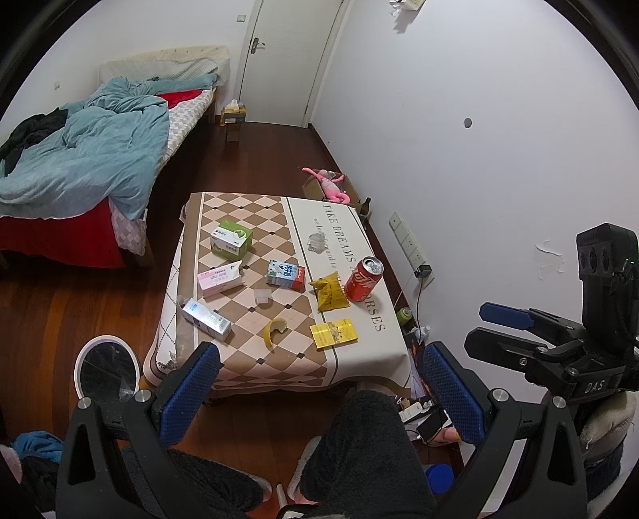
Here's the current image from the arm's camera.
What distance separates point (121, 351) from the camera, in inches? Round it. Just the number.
21
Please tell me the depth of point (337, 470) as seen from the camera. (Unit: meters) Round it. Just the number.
0.38
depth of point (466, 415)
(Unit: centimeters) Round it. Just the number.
7
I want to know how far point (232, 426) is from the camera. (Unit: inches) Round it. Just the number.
27
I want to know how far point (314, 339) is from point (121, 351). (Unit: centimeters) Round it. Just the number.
60
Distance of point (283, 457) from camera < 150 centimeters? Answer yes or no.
Yes.
